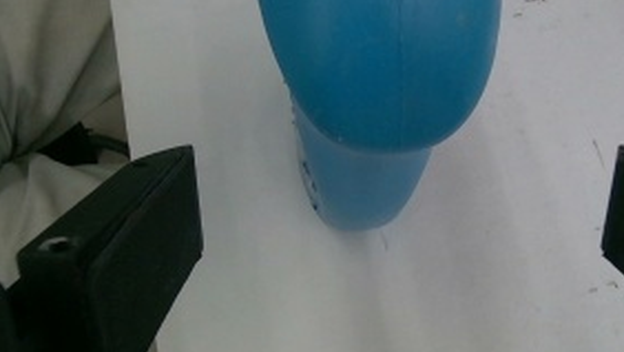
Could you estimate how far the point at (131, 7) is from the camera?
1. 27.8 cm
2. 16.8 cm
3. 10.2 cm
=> 1
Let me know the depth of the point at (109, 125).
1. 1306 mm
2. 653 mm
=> 2
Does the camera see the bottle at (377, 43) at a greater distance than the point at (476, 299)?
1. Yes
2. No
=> 2
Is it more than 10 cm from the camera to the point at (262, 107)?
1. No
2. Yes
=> 2
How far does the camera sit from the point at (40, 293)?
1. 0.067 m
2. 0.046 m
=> 1
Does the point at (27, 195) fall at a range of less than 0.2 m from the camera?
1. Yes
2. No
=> 2
